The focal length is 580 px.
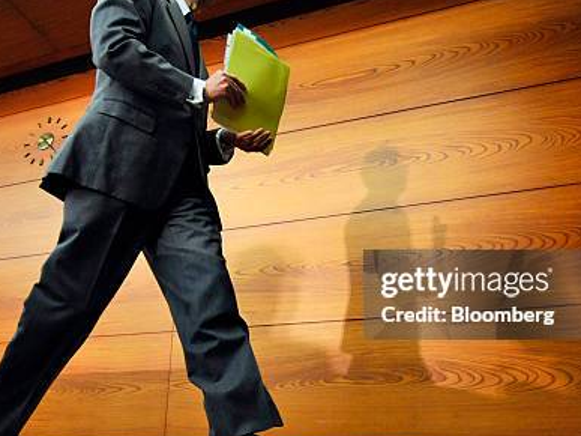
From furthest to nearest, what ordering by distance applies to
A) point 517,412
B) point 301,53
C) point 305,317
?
point 301,53
point 305,317
point 517,412

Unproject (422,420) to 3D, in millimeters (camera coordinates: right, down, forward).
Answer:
(358, 546, 1602)

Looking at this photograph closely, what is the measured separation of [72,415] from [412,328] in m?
1.18

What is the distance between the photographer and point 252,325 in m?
1.87

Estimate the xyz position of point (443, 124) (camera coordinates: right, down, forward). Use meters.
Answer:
(0.50, -0.31, 1.91)

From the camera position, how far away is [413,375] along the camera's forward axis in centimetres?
165

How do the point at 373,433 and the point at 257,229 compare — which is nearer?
the point at 373,433

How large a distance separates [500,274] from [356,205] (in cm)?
49

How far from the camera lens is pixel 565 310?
1.59 meters

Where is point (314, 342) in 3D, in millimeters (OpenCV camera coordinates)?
(72, 374, 1775)

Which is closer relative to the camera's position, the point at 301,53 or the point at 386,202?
the point at 386,202

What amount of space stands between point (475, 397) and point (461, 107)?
0.91 meters

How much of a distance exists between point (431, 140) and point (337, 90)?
41 centimetres

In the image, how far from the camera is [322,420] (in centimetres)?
169

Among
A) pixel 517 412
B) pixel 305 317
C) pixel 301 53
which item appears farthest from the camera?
pixel 301 53

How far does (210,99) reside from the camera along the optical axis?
1.04 meters

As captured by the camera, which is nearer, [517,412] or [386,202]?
[517,412]

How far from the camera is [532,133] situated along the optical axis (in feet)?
5.89

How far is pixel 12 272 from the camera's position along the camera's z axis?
226cm

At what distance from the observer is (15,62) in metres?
2.60

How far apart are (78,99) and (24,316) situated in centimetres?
171

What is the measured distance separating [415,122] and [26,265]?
156cm

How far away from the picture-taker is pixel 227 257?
6.52ft
